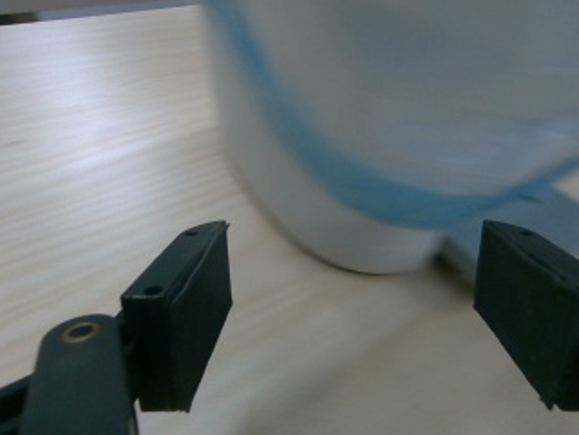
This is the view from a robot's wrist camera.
Q1. From where this photo was taken, how far away is the point at (174, 98) (millimeters)?
A1. It's roughly 286 millimetres from the lens.

Q2. Estimate the camera's range to the point at (315, 314). Measure in millimeters.
A2. It's about 162 millimetres away.

Q3. What distance separates the point at (308, 339) from the camera (millimeters)?
A3. Roughly 153 millimetres from the viewpoint.

Q4. If you measured straight from the point at (102, 301) to the point at (134, 339) with a ruler, what would you get (millimeters)?
A4. That's roughly 108 millimetres.

Q5. For this image, determine the depth of the point at (248, 240). Measure in millimeters.
A5. It's about 191 millimetres away.

Q6. Give me the depth of the point at (102, 301). Measure in millimeters.
A6. The depth is 164 millimetres.

